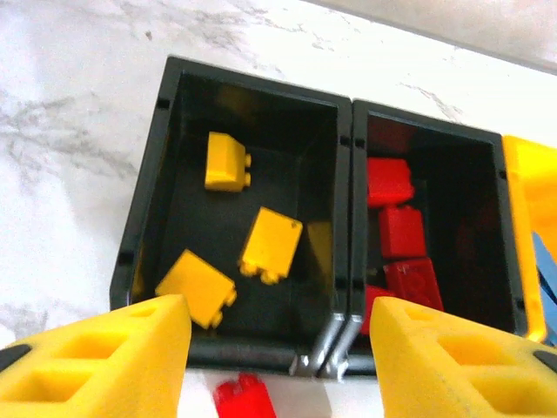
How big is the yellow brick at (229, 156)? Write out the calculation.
Physical span: about 4.1 cm
Edges: (226, 191), (231, 137)
Apparent span = sqrt((231 - 226)^2 + (191 - 137)^2) = 54 px
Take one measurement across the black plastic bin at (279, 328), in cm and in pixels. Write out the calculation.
Physical span: about 18.1 cm
Edges: (212, 368), (279, 84)
Apparent span = sqrt((279 - 212)^2 + (368 - 84)^2) = 292 px
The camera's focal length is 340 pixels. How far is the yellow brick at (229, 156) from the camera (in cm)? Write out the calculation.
Distance from the camera = focal length * physical span / apparent span = 340 * 4.1 / 54 = 25.8 cm
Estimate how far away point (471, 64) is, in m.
0.383
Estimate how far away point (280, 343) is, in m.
0.206
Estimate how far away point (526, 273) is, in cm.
21.8
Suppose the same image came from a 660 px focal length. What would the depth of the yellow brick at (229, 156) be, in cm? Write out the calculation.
Distance from the camera = focal length * physical span / apparent span = 660 * 4.1 / 54 = 50.1 cm
